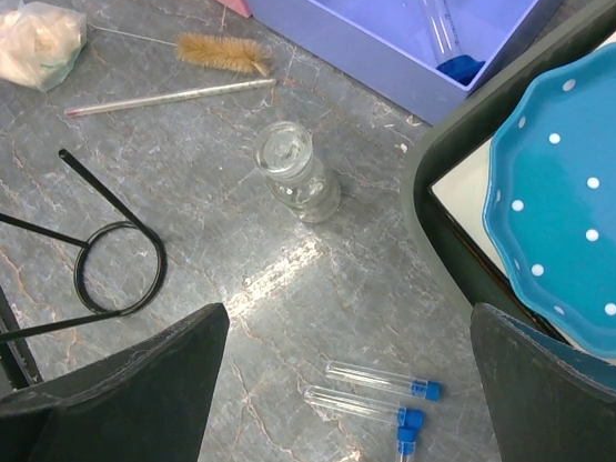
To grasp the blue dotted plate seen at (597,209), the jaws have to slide right.
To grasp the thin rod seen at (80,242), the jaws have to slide left.
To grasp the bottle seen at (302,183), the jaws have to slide left.
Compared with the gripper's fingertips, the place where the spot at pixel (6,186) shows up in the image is higher.
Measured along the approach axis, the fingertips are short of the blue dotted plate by 11.7 centimeters.
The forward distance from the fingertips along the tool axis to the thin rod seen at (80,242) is 16.6 centimeters.
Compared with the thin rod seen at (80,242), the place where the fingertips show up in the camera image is lower.
